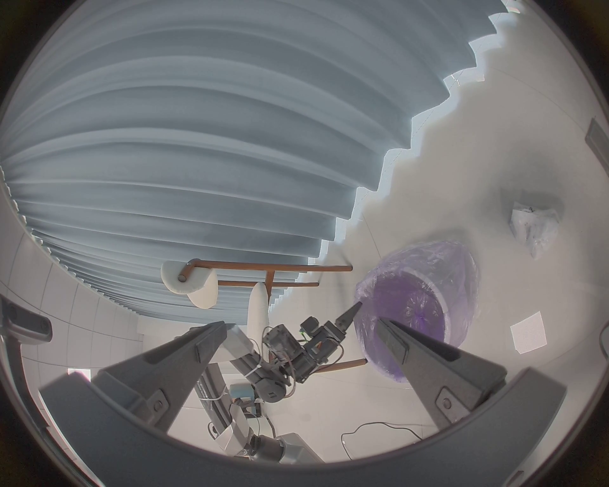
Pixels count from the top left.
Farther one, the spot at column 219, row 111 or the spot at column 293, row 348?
spot at column 219, row 111
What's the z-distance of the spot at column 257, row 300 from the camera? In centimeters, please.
57
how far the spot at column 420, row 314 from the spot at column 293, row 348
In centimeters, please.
32
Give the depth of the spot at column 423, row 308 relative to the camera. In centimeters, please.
34
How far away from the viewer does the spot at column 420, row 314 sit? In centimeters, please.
34
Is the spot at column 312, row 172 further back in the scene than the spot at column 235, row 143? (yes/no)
yes
